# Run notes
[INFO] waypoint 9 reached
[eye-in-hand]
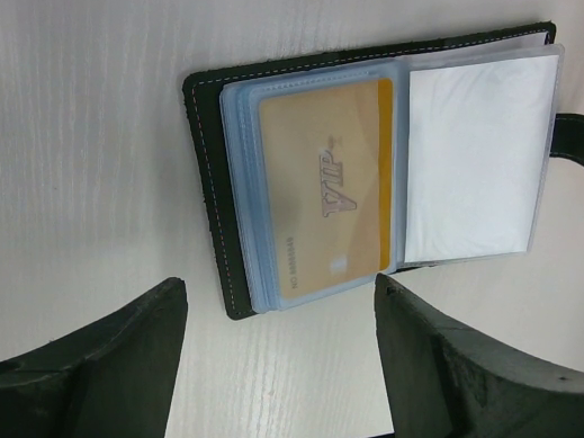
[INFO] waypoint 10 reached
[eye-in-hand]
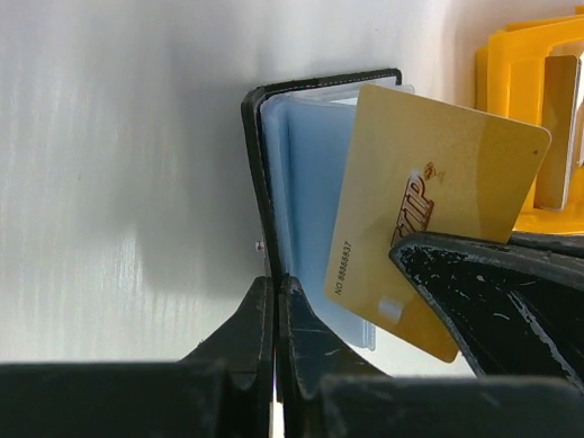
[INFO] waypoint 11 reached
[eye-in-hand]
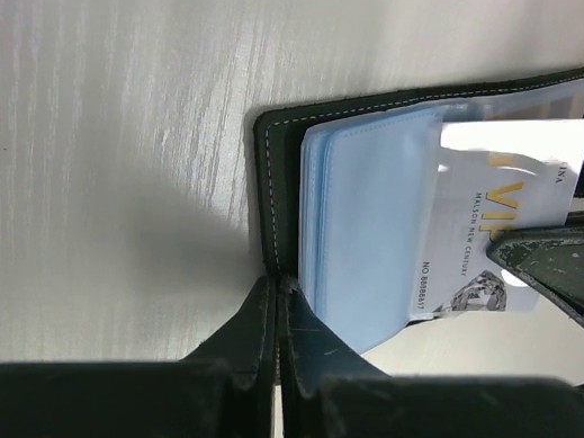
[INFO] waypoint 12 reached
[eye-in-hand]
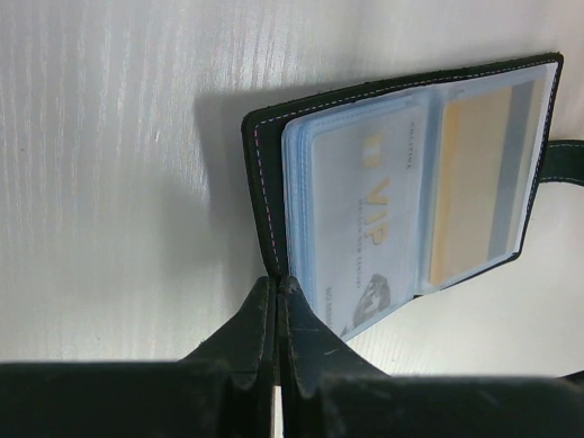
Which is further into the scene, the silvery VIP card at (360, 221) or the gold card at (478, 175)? gold card
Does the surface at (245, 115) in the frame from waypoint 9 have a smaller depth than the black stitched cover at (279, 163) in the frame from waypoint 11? No.
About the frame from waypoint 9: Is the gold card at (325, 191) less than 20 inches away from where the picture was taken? Yes.
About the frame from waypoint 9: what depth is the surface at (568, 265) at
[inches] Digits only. 10.4
